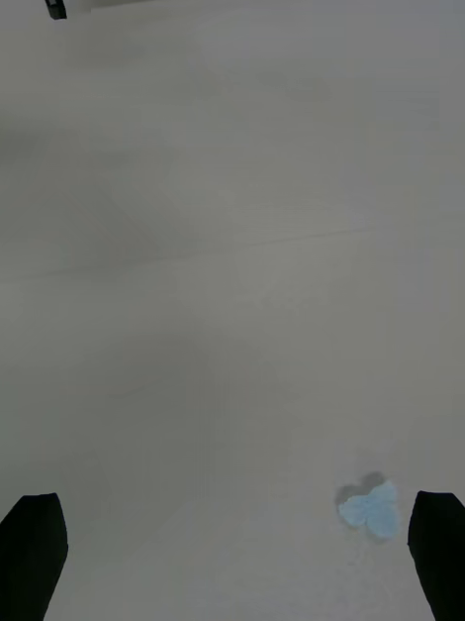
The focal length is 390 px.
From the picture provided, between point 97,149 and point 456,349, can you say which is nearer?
point 456,349

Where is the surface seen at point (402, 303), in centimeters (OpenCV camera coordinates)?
(17.1, -0.7, 39.3)

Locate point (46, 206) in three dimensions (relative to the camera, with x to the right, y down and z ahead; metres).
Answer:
(-0.217, -0.122, 0.452)

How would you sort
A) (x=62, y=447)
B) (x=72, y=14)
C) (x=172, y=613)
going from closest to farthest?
(x=172, y=613), (x=62, y=447), (x=72, y=14)

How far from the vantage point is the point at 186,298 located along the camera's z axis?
15.94 inches

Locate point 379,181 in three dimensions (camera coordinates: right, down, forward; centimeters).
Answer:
(16.7, -14.7, 44.3)

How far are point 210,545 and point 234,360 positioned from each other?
0.16 meters

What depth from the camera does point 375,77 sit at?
1.629 ft

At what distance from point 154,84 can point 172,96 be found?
0.03m

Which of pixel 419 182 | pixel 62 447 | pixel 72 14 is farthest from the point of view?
pixel 72 14

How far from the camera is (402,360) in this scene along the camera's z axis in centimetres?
37.4

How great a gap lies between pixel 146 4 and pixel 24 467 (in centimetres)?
63.3

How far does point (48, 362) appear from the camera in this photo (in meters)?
0.39

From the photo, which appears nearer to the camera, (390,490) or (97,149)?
(390,490)

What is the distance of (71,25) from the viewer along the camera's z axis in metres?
0.56

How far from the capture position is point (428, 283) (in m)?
0.40

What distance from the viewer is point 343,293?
1.310 ft

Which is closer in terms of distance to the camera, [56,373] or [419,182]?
[56,373]

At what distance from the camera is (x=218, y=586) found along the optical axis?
0.32m

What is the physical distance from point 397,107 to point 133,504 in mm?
532

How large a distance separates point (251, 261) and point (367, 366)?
0.517ft

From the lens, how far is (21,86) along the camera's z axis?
1.705 ft

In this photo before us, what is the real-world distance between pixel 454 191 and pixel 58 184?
0.46 meters
